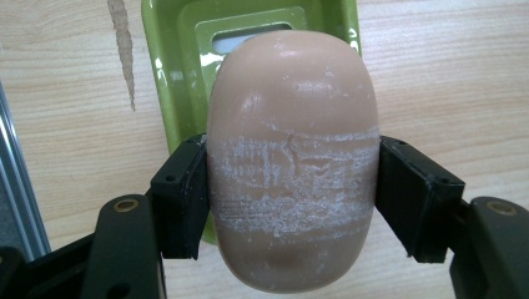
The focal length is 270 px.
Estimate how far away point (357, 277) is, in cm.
17.1
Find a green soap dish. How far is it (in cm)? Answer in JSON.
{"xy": [195, 28], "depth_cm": 13.7}
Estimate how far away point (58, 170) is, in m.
0.160
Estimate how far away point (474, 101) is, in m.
0.158
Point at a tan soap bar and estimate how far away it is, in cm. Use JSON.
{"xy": [292, 125], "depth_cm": 6.8}
